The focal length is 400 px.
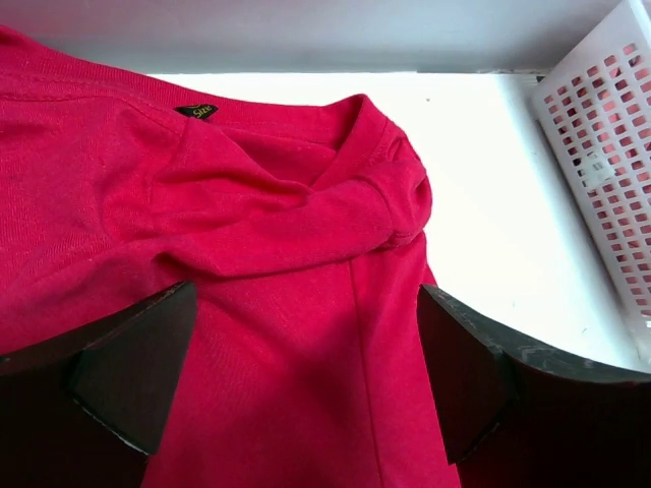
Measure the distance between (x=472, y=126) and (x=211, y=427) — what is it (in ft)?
0.911

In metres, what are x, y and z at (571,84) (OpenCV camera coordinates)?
(0.217, -0.140, 0.338)

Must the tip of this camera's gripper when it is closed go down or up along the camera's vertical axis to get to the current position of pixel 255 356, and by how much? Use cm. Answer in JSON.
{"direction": "down", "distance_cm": 2.7}

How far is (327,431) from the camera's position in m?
0.168

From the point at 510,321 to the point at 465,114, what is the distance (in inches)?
6.24

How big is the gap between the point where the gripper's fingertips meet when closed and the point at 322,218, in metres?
0.039

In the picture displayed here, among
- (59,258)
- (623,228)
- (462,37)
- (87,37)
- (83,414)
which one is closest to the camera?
(83,414)

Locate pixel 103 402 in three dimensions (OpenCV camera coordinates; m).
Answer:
(-0.048, 0.035, 0.089)

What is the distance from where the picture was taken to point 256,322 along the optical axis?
0.537 ft

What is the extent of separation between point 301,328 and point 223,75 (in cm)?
12.9

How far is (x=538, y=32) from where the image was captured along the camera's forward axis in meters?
0.311

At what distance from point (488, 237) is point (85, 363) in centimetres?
26.0

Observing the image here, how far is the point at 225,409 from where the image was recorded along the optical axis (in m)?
0.149

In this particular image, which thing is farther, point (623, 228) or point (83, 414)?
point (623, 228)

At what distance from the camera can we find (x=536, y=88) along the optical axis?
1.212 feet

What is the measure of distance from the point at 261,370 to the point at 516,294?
0.663ft

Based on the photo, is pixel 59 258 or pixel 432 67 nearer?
pixel 59 258

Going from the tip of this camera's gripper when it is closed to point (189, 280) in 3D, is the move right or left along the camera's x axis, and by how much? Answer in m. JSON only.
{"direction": "left", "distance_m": 0.045}

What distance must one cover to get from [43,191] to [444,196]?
0.219 m

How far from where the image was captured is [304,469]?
0.159 meters

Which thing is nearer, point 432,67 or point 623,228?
point 432,67

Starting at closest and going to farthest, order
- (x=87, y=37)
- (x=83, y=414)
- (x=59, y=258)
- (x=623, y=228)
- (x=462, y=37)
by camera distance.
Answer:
(x=83, y=414), (x=59, y=258), (x=87, y=37), (x=462, y=37), (x=623, y=228)

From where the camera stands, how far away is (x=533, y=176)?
342 mm

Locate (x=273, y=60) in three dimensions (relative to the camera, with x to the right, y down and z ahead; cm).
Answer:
(-2.3, -9.8, 20.7)

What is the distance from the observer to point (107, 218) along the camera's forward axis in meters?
0.145

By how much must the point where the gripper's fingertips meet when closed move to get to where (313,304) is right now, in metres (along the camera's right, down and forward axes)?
(0.004, 0.009, 0.031)

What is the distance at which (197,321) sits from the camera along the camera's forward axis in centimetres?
15.4
